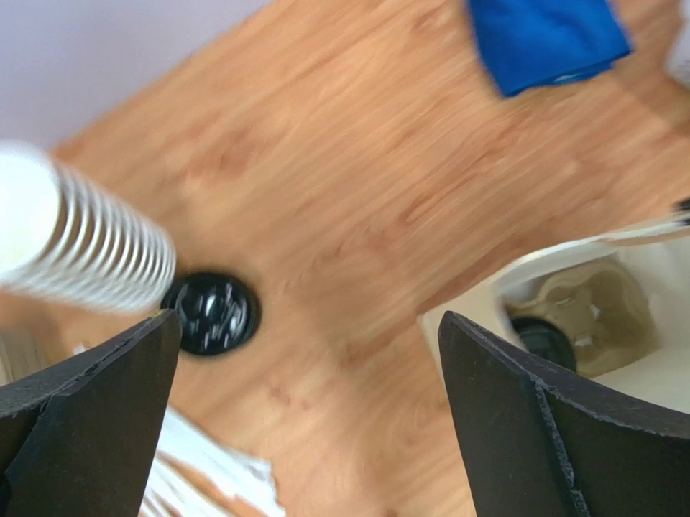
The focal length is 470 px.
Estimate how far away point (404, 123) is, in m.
0.568
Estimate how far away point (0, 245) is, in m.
0.288
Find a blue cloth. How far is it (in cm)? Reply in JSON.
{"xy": [552, 42], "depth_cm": 53.9}
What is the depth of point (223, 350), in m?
0.457
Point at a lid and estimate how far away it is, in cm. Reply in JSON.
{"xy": [213, 300], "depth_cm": 46.1}
